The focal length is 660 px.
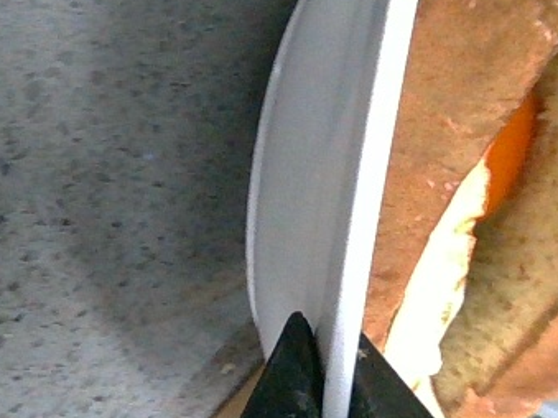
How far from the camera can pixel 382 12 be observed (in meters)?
0.080

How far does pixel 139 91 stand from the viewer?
14.0 centimetres

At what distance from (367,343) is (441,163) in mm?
32

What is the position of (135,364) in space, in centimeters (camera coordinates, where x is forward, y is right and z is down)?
(17.3, -3.8, 4.2)

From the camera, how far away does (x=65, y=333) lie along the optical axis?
146mm

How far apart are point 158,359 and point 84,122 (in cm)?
7.9

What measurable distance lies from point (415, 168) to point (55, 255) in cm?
7.7

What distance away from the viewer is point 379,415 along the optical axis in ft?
0.251

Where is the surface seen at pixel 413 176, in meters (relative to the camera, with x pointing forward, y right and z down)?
(0.106, 0.021, -0.005)

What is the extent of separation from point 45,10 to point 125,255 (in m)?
0.062

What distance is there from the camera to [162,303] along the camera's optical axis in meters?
0.173

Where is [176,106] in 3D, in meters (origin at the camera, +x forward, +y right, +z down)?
(0.151, -0.024, -0.024)

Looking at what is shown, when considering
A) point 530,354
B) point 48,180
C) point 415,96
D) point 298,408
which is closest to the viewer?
point 298,408

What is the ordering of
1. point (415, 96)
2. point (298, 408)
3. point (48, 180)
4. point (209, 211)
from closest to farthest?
point (298, 408), point (415, 96), point (48, 180), point (209, 211)

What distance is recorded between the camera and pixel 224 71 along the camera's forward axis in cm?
16.1

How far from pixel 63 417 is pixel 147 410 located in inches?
1.32

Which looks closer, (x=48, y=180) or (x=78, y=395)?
(x=48, y=180)

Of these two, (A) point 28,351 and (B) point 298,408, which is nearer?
(B) point 298,408

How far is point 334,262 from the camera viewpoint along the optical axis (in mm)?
82

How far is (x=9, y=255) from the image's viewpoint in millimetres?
125

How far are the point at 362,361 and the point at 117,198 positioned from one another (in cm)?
7.9

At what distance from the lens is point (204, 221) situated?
176 millimetres

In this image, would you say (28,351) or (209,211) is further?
(209,211)
